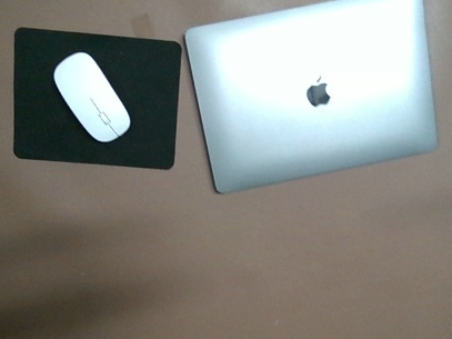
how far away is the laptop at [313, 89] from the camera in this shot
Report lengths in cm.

That's 54.9 centimeters.

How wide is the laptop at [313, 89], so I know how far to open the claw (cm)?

Close to 20.9 centimeters.

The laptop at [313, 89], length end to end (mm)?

Probably 301 millimeters.

